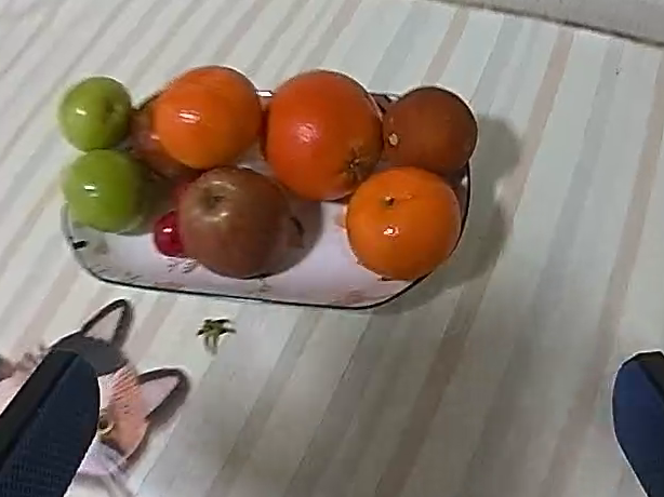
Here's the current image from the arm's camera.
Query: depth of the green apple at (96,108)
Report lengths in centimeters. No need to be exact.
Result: 41 cm
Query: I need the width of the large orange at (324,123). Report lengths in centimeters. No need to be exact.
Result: 7 cm
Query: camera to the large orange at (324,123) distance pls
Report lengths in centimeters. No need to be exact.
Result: 37 cm
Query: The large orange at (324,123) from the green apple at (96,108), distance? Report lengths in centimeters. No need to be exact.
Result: 16 cm
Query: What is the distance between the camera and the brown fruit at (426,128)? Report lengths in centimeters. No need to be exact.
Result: 36 cm
